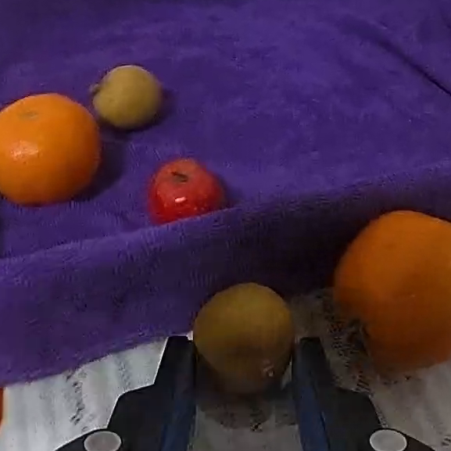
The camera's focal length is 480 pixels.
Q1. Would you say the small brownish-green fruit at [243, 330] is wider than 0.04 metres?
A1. No

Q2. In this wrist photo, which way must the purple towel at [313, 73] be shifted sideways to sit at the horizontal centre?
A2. left

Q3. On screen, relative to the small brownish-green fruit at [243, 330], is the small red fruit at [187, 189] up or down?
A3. up

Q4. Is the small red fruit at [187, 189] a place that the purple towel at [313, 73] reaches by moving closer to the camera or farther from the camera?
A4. closer

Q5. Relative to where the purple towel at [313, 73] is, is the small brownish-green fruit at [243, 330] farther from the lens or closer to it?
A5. closer

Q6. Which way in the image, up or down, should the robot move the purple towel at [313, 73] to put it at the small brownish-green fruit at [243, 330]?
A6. down

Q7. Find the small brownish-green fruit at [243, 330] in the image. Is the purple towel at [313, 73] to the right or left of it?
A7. right

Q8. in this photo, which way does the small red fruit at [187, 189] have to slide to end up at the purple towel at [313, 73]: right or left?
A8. right

